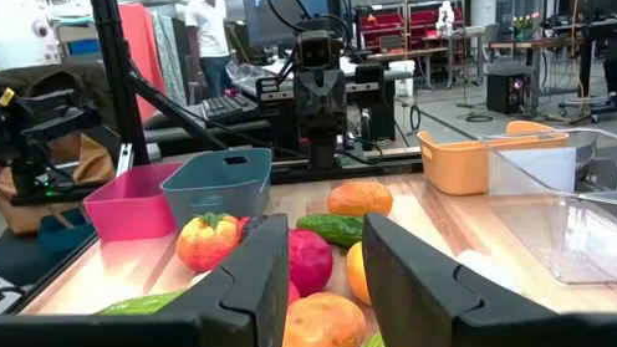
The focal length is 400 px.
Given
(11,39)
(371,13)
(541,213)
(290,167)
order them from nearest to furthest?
(541,213) < (290,167) < (11,39) < (371,13)

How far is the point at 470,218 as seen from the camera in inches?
22.30

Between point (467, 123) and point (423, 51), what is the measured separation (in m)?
1.077

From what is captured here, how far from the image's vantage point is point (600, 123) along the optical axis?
403.3 cm

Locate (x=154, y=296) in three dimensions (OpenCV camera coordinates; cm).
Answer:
(-14.5, 11.6, 37.3)

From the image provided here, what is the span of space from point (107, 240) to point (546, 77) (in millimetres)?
5444

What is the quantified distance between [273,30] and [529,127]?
92.8cm

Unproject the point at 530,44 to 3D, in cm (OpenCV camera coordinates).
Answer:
(245.1, -143.6, 454.6)

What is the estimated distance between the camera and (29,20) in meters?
3.628

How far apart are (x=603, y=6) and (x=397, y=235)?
5243 millimetres

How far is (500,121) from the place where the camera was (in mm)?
4450

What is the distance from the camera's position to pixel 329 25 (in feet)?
2.218

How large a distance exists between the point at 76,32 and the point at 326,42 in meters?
4.213

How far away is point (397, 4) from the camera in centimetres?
498.1

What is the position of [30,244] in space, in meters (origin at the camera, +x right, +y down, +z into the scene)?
(-0.926, 0.236, 1.288)

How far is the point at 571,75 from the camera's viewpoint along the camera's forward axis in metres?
4.731

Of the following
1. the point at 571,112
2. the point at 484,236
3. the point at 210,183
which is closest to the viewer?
the point at 484,236

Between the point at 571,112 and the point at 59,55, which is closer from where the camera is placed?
the point at 59,55

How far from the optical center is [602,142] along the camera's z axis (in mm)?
553

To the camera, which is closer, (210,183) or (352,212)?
(352,212)

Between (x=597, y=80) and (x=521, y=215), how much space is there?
5068 millimetres

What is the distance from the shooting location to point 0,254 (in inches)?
48.98

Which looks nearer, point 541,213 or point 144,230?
point 541,213
